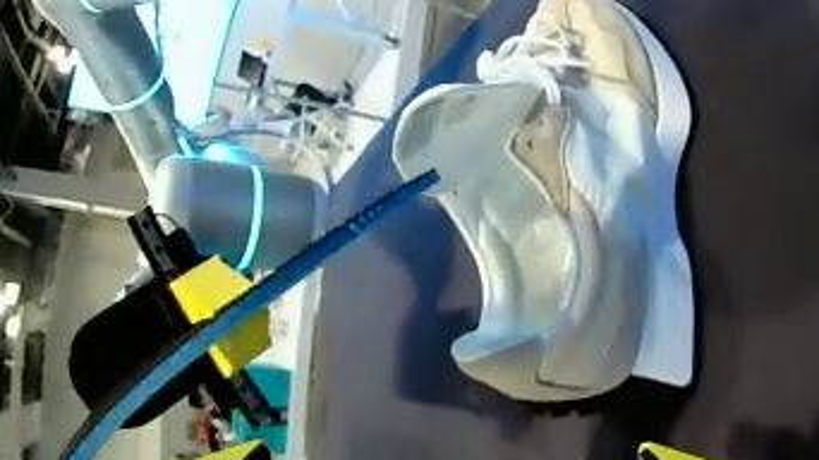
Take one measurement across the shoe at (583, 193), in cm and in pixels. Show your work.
Physical size: about 14.0 cm
Edges: (432, 195), (677, 192)
Size in pixels = sqrt((677 - 432)^2 + (195 - 192)^2) = 245 px
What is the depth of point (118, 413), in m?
0.122
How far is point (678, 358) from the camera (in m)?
0.242
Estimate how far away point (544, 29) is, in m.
0.294
